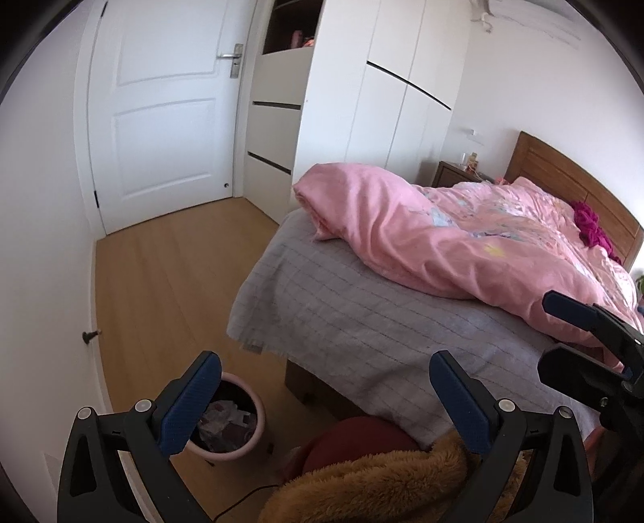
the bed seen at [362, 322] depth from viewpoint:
26 cm
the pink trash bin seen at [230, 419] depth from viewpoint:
49 cm
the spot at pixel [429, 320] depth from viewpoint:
23 cm
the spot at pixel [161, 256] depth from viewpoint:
102 cm
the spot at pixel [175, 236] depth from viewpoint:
115 cm
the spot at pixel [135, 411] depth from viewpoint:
6 cm
